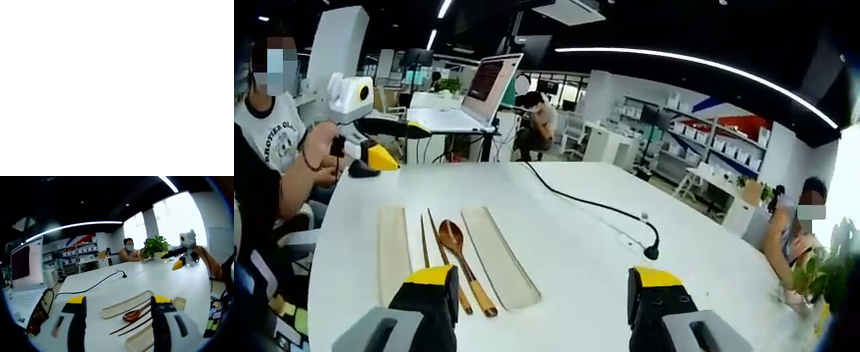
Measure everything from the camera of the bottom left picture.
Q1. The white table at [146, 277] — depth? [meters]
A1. roughly 0.524 m

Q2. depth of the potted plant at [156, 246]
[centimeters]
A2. roughly 91.3 cm

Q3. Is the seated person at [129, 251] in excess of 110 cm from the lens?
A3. yes

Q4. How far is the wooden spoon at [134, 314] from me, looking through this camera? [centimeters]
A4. roughly 20.0 cm

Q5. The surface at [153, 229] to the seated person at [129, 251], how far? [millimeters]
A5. roughly 1773 mm

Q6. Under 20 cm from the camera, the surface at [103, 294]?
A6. no

